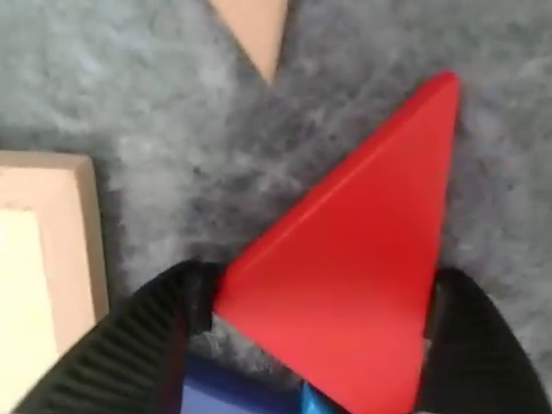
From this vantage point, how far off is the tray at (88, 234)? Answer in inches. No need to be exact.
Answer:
4 inches
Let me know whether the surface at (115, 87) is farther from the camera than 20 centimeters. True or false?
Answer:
false
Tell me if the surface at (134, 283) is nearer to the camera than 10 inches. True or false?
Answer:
true
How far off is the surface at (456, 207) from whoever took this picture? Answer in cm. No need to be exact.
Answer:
11 centimeters
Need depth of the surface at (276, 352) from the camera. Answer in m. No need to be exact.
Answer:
0.12 meters
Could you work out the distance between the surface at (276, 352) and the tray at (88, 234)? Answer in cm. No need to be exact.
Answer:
5 centimeters
